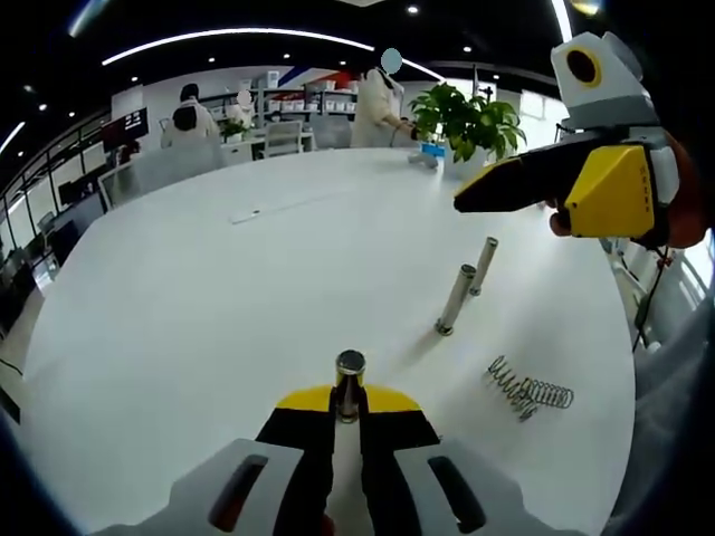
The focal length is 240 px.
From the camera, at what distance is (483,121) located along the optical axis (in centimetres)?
49.5

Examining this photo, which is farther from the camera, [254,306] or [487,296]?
[487,296]

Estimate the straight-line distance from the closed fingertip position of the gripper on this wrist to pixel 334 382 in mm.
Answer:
29

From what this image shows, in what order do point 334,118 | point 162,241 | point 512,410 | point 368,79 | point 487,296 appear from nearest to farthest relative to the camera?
1. point 512,410
2. point 487,296
3. point 162,241
4. point 368,79
5. point 334,118

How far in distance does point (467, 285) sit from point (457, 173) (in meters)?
0.68

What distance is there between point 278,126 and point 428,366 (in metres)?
3.02

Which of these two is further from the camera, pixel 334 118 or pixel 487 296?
pixel 334 118

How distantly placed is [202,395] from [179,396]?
0.02 metres

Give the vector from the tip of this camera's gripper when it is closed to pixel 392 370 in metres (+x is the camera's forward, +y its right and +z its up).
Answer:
(0.033, 0.024, -0.003)

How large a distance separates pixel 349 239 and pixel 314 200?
0.16 m

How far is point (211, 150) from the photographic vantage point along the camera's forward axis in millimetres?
840

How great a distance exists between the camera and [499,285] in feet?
0.74

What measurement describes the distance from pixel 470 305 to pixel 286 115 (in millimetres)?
5730

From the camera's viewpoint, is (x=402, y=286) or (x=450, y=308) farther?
(x=402, y=286)

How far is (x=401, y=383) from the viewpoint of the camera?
0.460 ft

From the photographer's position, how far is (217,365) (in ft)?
0.46

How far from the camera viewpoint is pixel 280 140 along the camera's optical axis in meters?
2.45

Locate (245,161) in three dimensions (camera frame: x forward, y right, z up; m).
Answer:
(2.312, -1.234, 1.357)

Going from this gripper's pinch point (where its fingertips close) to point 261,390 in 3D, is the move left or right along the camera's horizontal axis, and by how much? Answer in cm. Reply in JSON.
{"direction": "left", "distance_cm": 6.0}

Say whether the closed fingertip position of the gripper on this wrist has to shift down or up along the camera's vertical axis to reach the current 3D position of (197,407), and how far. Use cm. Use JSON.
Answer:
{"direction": "down", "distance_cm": 2.5}

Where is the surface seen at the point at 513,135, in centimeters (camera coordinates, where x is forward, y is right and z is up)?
(51.3, 51.1, 45.0)

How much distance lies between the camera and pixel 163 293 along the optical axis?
195mm

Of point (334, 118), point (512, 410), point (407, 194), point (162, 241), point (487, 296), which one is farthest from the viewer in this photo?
point (334, 118)

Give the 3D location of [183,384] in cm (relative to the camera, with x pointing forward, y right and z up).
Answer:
(12.3, -11.8, -7.5)

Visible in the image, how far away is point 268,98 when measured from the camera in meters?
3.98

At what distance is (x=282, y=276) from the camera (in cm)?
22.5
